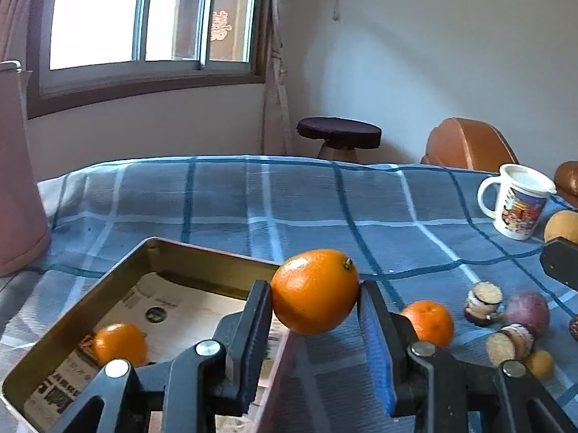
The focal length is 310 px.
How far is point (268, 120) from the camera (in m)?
2.479
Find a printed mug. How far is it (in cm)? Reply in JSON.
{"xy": [519, 209], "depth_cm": 39.7}
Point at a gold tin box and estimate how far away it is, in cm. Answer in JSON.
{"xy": [77, 316], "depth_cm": 16.4}
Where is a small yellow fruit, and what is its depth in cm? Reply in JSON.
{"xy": [539, 364], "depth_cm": 17.9}
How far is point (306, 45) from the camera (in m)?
2.431
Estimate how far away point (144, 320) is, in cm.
21.9
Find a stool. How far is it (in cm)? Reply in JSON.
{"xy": [340, 131], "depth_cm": 208.2}
